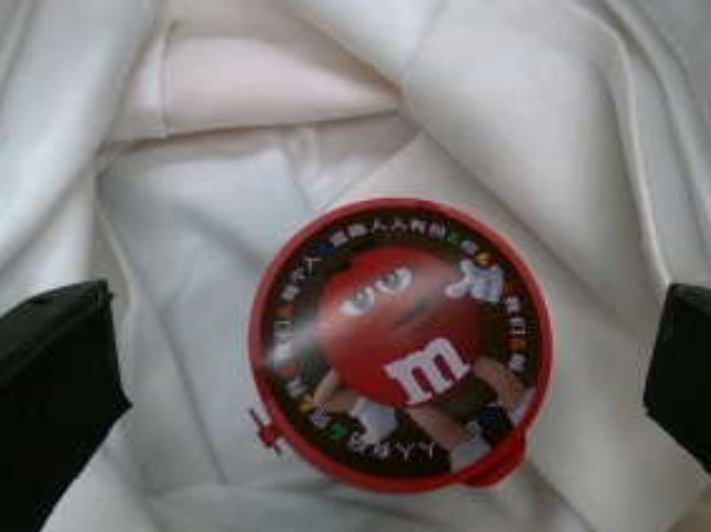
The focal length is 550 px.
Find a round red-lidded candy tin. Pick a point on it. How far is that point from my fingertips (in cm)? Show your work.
Where the fingertips would meet: at (390, 337), depth ≈ 11.4 cm
Round red-lidded candy tin: at (400, 332), depth ≈ 11.4 cm
Ahead = object depth - fingertip depth = 11.4 - 11.4 = 0.0 cm
Right of the fingertips ≈ 0.2 cm
Down from the fingertips ≈ -0.1 cm
Distance = sqrt(ahead^2 + right^2 + down^2) = sqrt(0.0^2 + 0.2^2 + (-0.1)^2) = 0.2 cm
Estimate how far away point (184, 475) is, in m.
0.183
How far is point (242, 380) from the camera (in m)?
0.195
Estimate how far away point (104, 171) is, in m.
0.216
